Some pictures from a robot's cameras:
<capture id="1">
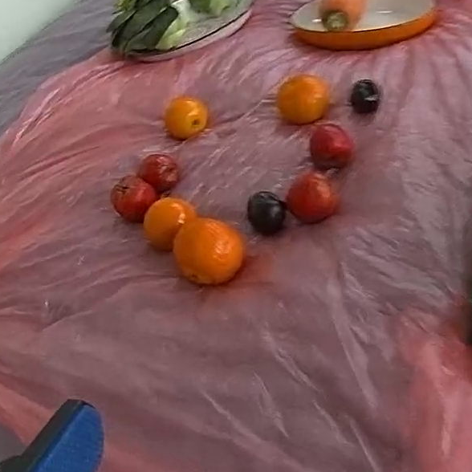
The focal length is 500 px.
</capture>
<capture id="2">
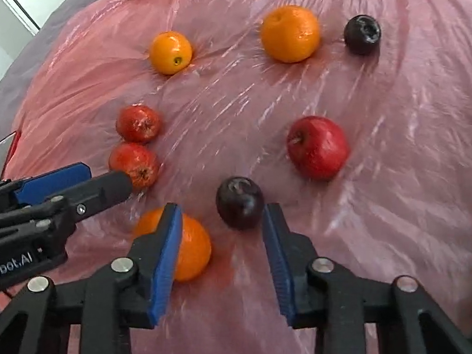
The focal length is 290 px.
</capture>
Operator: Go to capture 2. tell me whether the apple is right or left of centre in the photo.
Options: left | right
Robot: left
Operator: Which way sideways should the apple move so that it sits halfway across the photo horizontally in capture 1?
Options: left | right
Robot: left
